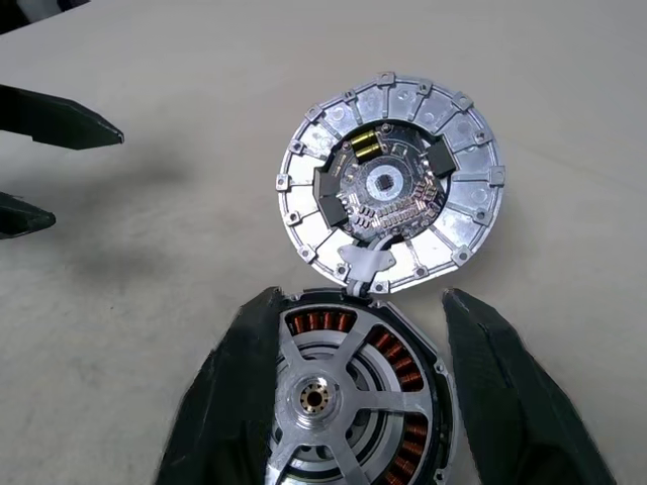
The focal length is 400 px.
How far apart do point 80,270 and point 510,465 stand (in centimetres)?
21.3

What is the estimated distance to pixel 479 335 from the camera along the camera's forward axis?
77 millimetres

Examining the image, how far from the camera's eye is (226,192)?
229 millimetres

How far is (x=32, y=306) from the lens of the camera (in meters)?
0.197

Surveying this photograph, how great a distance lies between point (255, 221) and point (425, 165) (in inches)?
3.85

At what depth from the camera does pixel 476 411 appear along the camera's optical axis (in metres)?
0.076

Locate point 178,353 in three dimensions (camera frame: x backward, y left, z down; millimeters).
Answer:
(-170, 60, 48)

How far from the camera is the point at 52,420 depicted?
0.523 feet

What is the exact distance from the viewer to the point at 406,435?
0.385ft

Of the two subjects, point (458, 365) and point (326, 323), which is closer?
point (458, 365)

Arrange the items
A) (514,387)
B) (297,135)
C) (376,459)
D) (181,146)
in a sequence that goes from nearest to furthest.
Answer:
1. (514,387)
2. (376,459)
3. (297,135)
4. (181,146)

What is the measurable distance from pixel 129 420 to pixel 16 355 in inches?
2.81

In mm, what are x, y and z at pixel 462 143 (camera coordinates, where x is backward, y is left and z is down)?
(-141, -51, -35)

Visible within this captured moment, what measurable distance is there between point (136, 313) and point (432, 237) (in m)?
0.138

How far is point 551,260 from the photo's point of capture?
0.166 meters

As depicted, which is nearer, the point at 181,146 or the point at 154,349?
the point at 154,349

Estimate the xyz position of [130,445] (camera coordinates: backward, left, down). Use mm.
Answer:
(-149, 71, 77)

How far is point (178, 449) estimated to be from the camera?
0.193 feet

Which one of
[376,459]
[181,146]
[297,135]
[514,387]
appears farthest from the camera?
[181,146]

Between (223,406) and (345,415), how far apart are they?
0.208 ft

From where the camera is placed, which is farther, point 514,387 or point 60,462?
point 60,462

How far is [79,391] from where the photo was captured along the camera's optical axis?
0.166 metres

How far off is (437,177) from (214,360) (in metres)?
0.108
